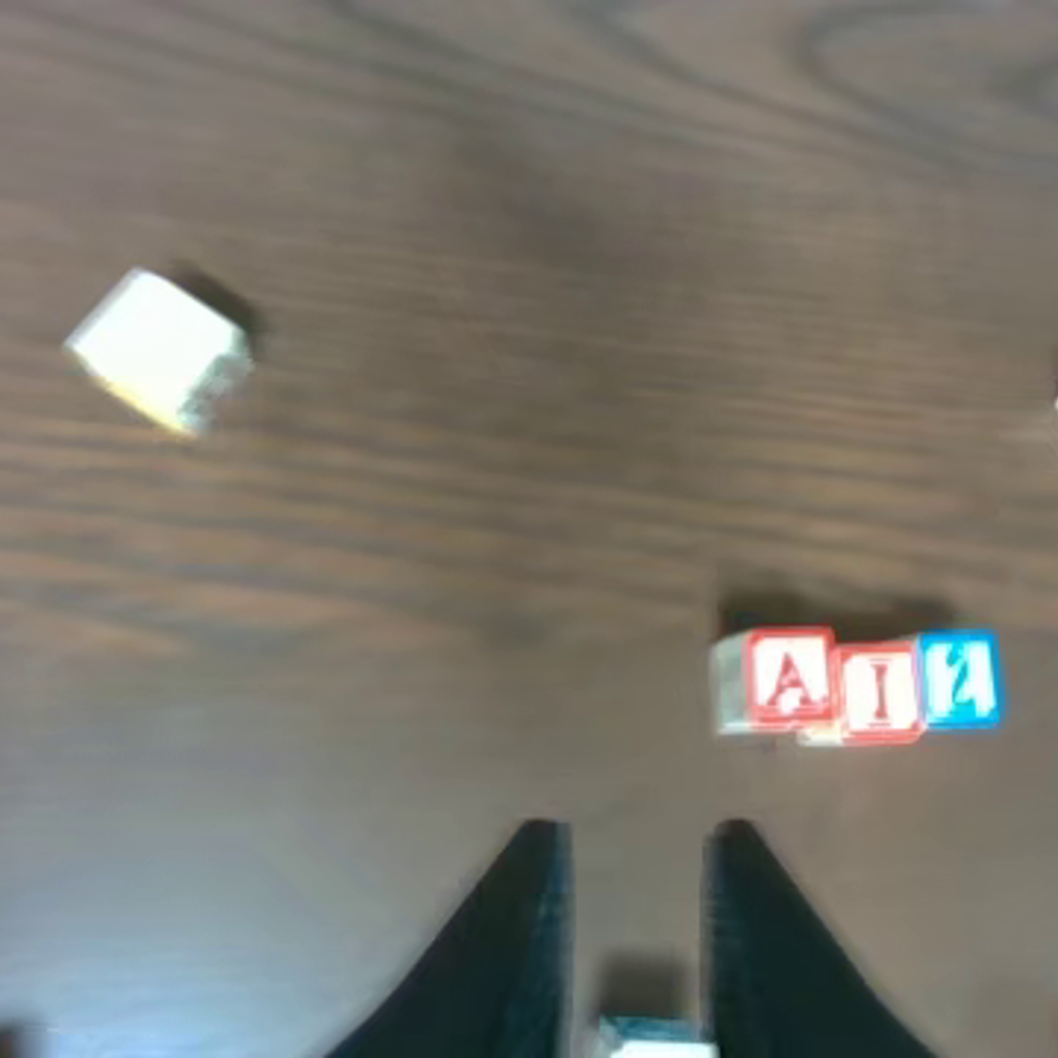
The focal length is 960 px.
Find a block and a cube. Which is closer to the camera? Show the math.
Block: at (157, 342), depth ≈ 26.8 cm
Cube: at (959, 659), depth ≈ 31.6 cm
Comparison: 26.8 < 31.6
Answer: block
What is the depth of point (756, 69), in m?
0.387
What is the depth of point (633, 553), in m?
0.326
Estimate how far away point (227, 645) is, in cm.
28.4
